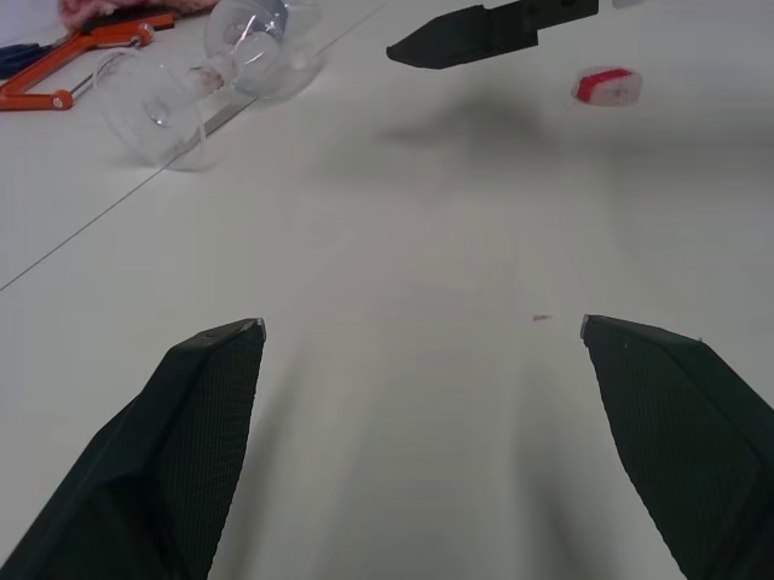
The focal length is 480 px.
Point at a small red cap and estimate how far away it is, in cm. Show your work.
Pixel: (601, 86)
Endpoints: (575, 86), (641, 86)
Size in pixels = 641 − 575 = 66 px
Real size ≈ 4.2 cm
Distance = focal length × real size / size in pixels = 480 × 4.2 / 66 = 30.5 cm
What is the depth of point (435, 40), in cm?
23.9
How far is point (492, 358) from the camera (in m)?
0.162
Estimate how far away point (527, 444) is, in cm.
13.9
